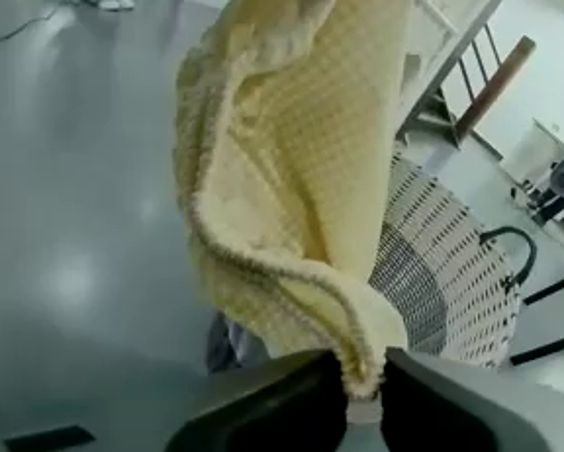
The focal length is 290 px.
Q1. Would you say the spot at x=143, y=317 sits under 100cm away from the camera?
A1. Yep

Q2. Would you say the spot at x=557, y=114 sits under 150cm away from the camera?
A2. Nope

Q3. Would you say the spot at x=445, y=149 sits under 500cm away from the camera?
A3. Yep

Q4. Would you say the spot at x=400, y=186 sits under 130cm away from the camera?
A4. Yep

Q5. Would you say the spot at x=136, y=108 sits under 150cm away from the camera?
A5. Yep

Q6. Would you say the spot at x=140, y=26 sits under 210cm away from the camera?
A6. Yep

